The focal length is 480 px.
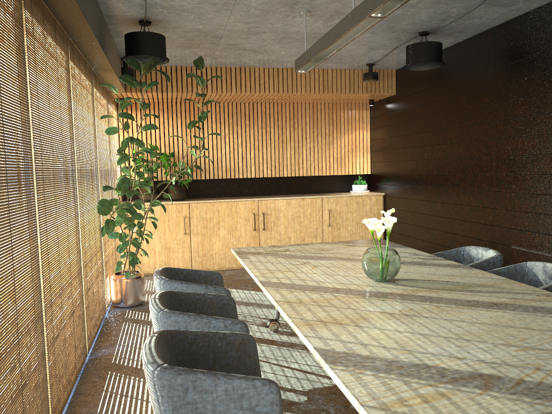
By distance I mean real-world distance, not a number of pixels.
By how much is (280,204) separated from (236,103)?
86.2 inches

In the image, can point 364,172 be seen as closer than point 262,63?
No

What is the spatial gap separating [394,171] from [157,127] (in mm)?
4658

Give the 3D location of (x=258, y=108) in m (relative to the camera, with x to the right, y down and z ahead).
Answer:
(-0.34, -1.89, 9.17)

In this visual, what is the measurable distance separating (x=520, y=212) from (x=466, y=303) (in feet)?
10.5

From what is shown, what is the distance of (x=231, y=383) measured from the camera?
7.13ft

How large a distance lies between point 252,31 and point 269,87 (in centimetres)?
218

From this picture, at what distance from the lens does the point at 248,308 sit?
245 inches

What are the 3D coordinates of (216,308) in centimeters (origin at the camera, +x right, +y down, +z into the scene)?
(-46, 78, 366)

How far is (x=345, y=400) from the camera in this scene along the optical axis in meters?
3.70

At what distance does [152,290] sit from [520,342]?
231 inches

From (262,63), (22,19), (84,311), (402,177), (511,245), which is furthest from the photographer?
(402,177)

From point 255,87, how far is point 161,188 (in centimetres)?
269

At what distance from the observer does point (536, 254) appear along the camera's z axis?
17.8 feet

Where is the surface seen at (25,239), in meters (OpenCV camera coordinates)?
(-1.49, 0.19, 2.84)

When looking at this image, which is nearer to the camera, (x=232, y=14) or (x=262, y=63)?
(x=232, y=14)

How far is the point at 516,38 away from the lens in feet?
18.4

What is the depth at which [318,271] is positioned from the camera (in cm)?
404

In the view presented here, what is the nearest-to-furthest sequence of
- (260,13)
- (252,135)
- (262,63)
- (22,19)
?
1. (22,19)
2. (260,13)
3. (262,63)
4. (252,135)

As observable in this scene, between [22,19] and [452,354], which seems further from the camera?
[22,19]

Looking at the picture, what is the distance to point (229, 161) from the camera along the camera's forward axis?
912 centimetres

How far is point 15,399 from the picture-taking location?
2.55 meters

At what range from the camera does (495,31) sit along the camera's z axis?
593 centimetres
